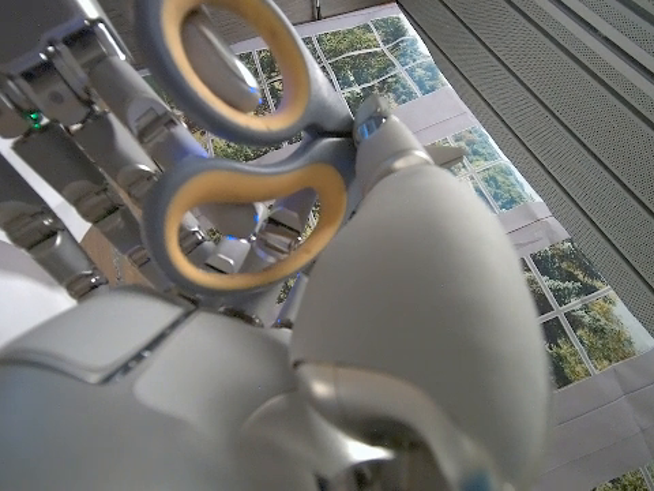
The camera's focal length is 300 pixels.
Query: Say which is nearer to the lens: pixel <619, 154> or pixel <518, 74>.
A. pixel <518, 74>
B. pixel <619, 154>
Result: B. pixel <619, 154>
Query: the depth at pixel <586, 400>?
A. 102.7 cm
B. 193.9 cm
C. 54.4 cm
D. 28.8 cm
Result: C. 54.4 cm
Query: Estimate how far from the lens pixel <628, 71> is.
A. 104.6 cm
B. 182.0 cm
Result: A. 104.6 cm
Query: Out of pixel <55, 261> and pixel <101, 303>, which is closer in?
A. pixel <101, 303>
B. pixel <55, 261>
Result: A. pixel <101, 303>
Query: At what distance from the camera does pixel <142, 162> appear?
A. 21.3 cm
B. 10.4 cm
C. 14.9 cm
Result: C. 14.9 cm
